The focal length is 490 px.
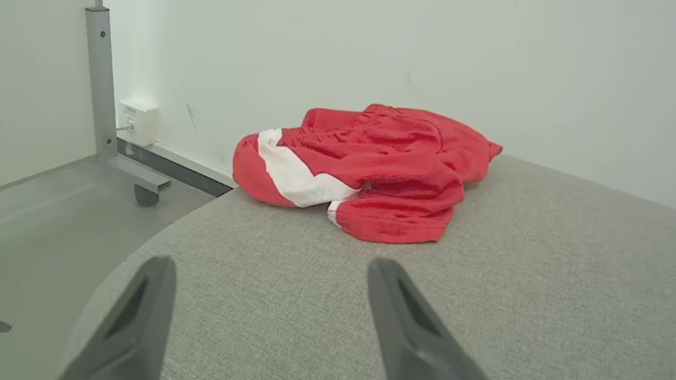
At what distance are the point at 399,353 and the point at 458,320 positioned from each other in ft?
0.757

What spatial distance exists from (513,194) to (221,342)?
30.2 centimetres

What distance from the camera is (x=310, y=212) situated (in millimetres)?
386

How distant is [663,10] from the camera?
0.666 m

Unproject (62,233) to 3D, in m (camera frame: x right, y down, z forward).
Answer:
(-0.513, 0.075, 0.816)

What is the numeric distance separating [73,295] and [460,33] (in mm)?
702

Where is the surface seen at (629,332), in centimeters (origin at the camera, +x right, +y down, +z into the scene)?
(17.4, 8.6, 30.3)

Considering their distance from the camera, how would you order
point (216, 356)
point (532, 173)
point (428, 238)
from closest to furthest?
point (216, 356) → point (428, 238) → point (532, 173)

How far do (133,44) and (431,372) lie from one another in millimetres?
1100

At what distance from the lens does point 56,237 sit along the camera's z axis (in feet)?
2.626

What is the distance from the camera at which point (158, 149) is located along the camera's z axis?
3.459ft

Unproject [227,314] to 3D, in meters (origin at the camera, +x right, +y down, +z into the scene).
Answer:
(-0.068, 0.077, 0.283)

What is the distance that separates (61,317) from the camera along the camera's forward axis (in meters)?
0.616

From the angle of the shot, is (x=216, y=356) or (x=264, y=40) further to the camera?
(x=264, y=40)

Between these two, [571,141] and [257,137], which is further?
[571,141]

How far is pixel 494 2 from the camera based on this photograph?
0.736 m

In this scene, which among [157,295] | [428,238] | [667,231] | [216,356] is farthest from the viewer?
[667,231]

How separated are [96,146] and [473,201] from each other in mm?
787

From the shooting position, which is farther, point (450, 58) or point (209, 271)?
point (450, 58)

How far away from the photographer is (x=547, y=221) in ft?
1.361

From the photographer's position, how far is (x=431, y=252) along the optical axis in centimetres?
35.1

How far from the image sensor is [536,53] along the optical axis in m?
0.733

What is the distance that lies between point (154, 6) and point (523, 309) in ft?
3.039
